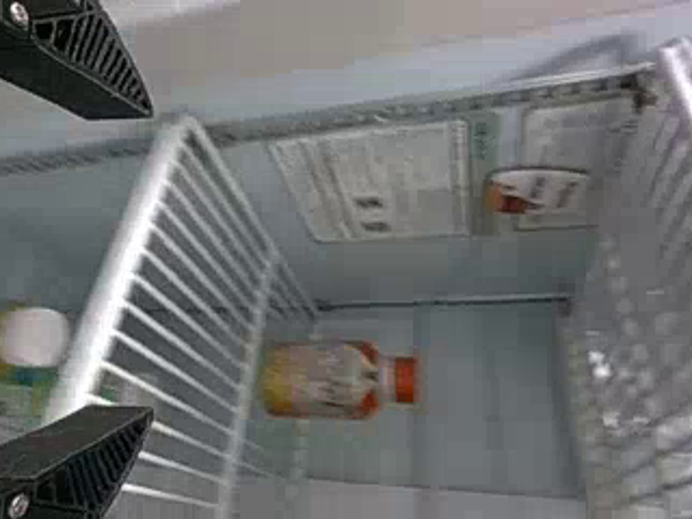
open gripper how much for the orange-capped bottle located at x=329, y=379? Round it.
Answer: 6 cm
